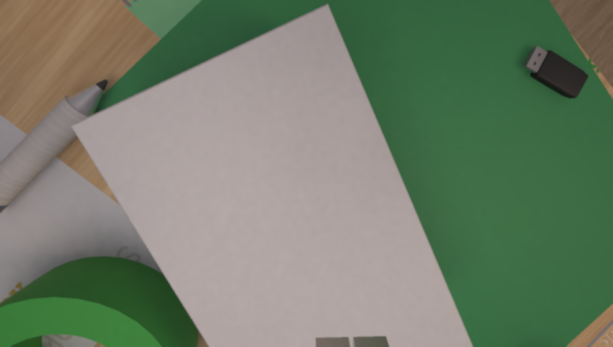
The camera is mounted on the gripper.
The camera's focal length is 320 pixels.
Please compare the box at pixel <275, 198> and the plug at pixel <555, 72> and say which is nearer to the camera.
The box

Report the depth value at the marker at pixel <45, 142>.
17.0 cm

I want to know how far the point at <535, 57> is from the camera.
20.7 cm

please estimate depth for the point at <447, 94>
21.0 cm

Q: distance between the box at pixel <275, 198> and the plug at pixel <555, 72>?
20.4 cm

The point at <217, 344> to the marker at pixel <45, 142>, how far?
13.8 cm

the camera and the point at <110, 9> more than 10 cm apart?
Yes

